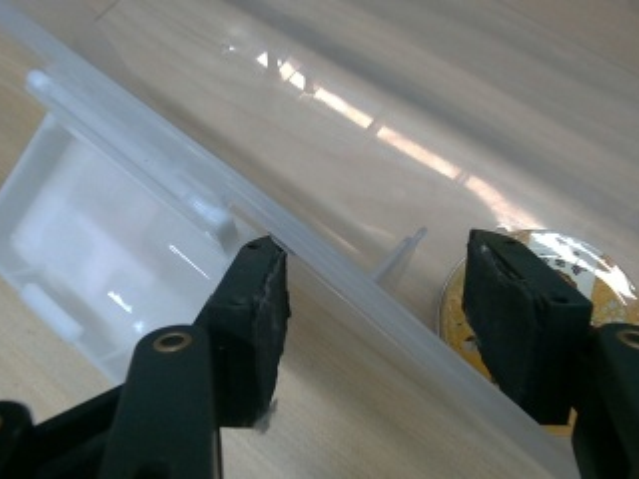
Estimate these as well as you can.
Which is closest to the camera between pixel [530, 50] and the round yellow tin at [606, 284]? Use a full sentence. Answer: Of pixel [530, 50] and the round yellow tin at [606, 284], the shallower in depth is the round yellow tin at [606, 284].
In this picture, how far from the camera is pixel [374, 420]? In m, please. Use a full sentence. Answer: Looking through the camera, pixel [374, 420] is about 0.164 metres away.
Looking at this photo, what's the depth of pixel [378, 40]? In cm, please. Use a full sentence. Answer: Pixel [378, 40] is at a depth of 21.5 centimetres.
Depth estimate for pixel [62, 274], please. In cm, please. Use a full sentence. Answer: Relative to the camera, pixel [62, 274] sits at a depth of 18.8 centimetres.
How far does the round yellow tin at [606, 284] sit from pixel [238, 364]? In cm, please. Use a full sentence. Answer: The Euclidean distance from pixel [238, 364] to the round yellow tin at [606, 284] measures 12.4 centimetres.
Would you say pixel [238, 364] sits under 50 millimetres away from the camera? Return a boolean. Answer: false
